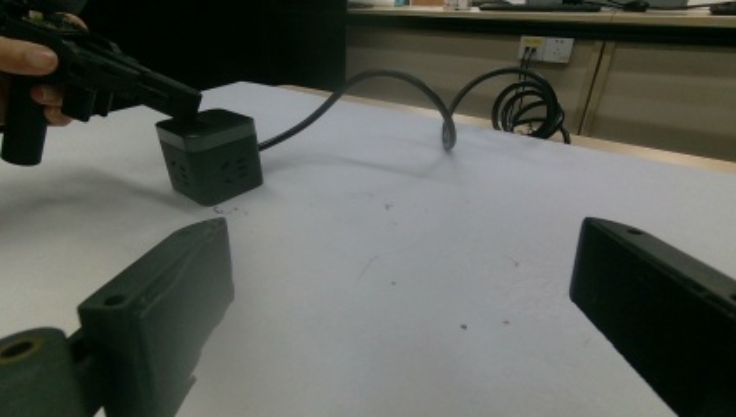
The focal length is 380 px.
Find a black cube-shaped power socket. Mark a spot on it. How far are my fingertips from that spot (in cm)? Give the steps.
Where the fingertips would meet: pixel (397, 230), depth ≈ 11.2 cm
Black cube-shaped power socket: pixel (210, 143), depth ≈ 27.4 cm
Forward = object depth - fingertip depth = 27.4 - 11.2 = 16.2 cm
Right of the fingertips ≈ -12.3 cm
Down from the fingertips ≈ -5.4 cm
Distance = √(forward² + right² + down²) = √(16.2² + (-12.3)² + (-5.4)²) = 21.0 cm
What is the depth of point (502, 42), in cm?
138.2
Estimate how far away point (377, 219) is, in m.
0.273
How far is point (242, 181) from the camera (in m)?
0.304
